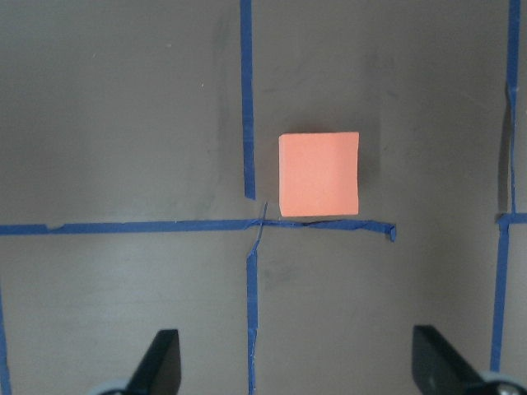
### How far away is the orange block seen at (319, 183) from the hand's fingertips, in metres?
0.149m

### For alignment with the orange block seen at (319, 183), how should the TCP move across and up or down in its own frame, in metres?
right 0.028m, then up 0.056m

